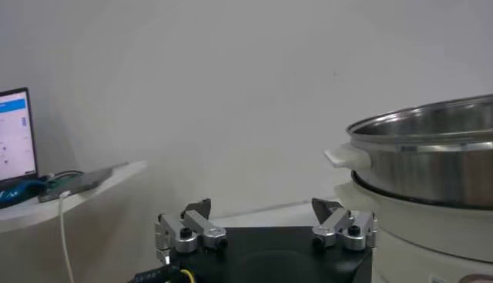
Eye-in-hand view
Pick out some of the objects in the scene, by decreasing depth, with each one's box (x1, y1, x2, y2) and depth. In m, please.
- laptop: [0, 88, 38, 191]; 0.648 m
- gray flat device: [38, 166, 115, 202]; 0.426 m
- white electric cooker: [326, 95, 493, 283]; 0.249 m
- stainless steel steamer pot: [326, 95, 493, 209]; 0.234 m

